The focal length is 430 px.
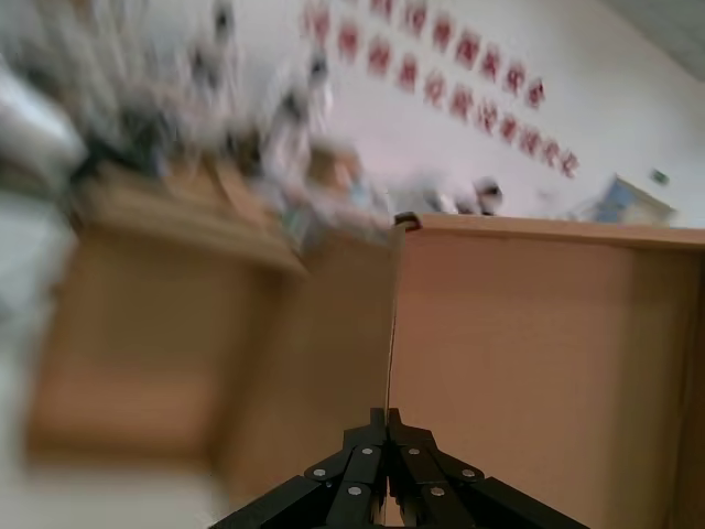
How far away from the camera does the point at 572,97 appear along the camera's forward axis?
5085mm

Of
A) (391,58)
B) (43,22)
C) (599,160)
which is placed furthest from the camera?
(599,160)

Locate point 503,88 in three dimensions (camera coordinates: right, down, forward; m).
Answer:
(1.681, -2.013, 4.839)

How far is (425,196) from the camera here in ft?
16.762

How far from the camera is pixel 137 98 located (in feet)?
8.956

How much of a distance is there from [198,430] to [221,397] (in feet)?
0.141

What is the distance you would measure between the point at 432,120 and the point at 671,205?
396.2 centimetres

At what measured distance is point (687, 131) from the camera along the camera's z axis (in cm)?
565.8

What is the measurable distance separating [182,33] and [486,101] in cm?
324.6

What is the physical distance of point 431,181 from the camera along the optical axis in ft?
16.572

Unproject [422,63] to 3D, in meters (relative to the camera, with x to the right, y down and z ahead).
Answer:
(0.710, -2.142, 4.515)

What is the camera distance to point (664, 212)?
19.991 feet

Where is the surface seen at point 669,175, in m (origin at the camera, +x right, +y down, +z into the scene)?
(4.324, -1.257, 5.870)

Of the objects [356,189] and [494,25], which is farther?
[494,25]

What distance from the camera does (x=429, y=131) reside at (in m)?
4.815

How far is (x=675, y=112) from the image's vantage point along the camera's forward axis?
5506 mm

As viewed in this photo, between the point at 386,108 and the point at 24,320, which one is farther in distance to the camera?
the point at 386,108

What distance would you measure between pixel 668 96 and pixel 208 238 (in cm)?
681.2

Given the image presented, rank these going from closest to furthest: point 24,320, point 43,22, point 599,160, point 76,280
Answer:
point 76,280 → point 24,320 → point 43,22 → point 599,160

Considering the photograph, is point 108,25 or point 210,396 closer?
point 210,396

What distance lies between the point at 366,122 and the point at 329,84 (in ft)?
2.091

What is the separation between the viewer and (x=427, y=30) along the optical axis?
14.424 ft

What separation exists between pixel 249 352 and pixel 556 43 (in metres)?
5.608
